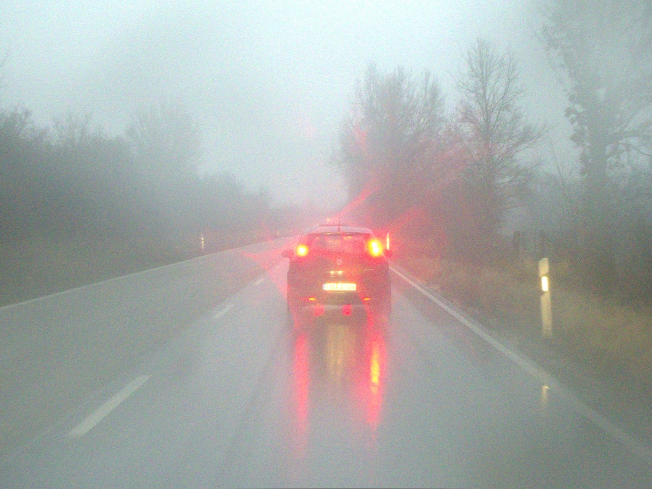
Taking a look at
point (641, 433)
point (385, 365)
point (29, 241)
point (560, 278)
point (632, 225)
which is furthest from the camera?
point (29, 241)

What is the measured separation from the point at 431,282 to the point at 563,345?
10.7 feet

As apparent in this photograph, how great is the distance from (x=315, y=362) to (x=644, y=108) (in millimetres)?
8819

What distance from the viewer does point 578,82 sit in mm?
28378

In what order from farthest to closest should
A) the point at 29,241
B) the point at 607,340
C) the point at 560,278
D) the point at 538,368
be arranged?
the point at 29,241 > the point at 560,278 > the point at 607,340 > the point at 538,368

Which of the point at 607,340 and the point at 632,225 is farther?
the point at 632,225

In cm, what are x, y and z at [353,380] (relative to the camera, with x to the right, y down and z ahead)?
(41, 205, 2110)

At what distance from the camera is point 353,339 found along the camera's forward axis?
2117cm

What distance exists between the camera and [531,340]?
18.3 meters

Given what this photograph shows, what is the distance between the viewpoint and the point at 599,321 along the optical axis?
60.3 ft

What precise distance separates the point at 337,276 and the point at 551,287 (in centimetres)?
400

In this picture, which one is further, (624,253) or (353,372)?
(624,253)

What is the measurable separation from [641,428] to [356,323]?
10376 millimetres

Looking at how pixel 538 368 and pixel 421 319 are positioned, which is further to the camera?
pixel 421 319

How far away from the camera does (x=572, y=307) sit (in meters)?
18.4

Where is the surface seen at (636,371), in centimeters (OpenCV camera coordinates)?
(316, 128, 1416)

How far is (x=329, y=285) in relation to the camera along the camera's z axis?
69.6ft

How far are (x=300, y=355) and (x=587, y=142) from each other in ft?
33.0

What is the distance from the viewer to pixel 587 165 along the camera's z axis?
2881 cm

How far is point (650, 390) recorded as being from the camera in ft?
41.6

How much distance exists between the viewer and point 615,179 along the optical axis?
28.5 m

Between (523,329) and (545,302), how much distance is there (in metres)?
0.51

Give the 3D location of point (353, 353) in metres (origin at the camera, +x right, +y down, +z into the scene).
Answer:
(0.42, 1.64, 21.22)
